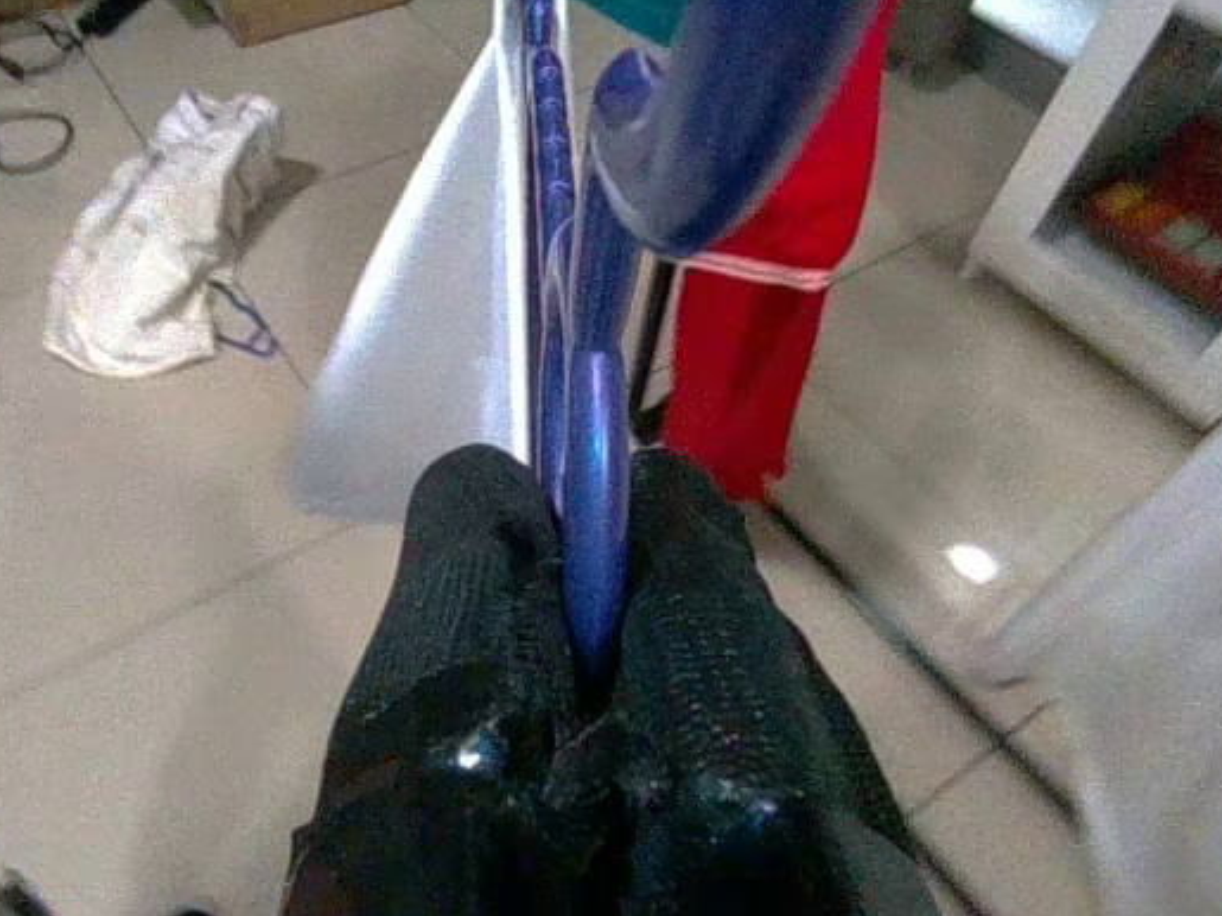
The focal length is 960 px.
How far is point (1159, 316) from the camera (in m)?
1.159
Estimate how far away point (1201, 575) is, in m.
0.669
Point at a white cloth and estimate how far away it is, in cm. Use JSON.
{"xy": [126, 314], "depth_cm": 119.6}
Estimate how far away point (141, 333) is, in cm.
119.2
